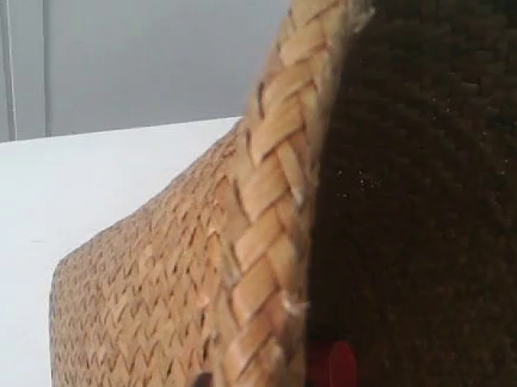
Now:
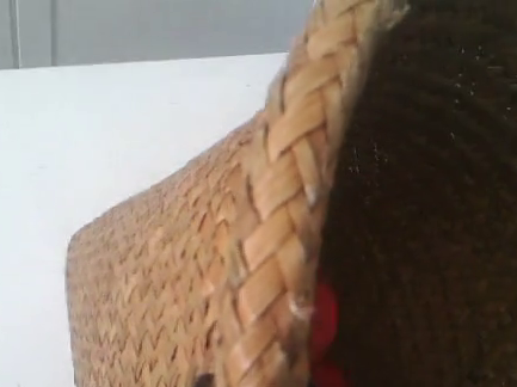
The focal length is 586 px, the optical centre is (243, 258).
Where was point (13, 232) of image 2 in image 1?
[7, 301]
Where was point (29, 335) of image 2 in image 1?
out of view
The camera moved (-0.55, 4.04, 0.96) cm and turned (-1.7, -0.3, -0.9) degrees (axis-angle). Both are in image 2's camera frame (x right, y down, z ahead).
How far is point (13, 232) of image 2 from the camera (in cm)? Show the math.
Same point in image 1: (7, 301)
Lens distortion: small
Without the rotation = (7, 301) rotated by (1.7, 0.3, 0.9) degrees = (10, 280)
Parallax in y = 280 − 232 = 48 px
Pixels from centre = 280 − 258 = 22 px
Depth = (focal length × move down − pixels from centre × move ahead) / parallax = (586 × 4.04 − 22 × 0.96) / 48 = (2367.44 − 21.12) / 48 = 2346.32 / 48 = 48.9 cm
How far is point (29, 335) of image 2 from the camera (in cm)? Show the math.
Same point in image 1: out of view, so can't triangulate
Estimated depth ≈ 43.5 cm
